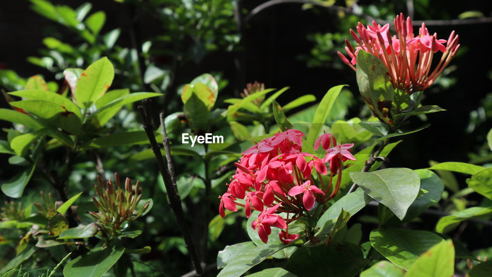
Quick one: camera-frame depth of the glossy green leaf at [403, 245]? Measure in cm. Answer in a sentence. It's about 37 cm away.
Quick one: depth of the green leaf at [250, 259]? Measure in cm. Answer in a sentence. It's about 36 cm away.
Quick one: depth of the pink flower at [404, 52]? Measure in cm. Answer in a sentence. It's about 39 cm away.
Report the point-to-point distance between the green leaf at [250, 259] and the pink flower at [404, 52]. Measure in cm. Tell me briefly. roughly 20 cm
